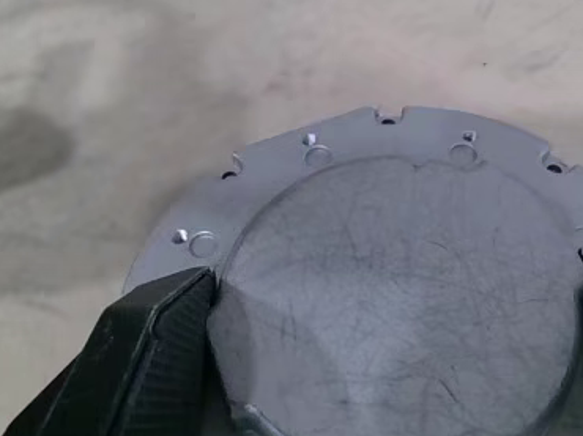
Prompt: Which is the closer of the two, pixel [55, 202] or pixel [245, 416]?
Response: pixel [245, 416]

Prompt: Say the depth of pixel [322, 331]. Measure in inches. Digits only.
Response: 4

Prompt: For this image, determine the depth of the lid located at [396, 353]. Measure in inches. Digits only.
Response: 4

Prompt: Guess how far pixel [443, 290] is from the lens. Measure in inches. Digits only.
Response: 4

